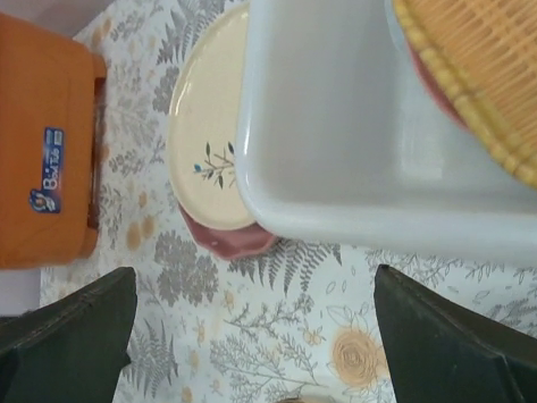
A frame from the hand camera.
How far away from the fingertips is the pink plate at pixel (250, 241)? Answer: 263 millimetres
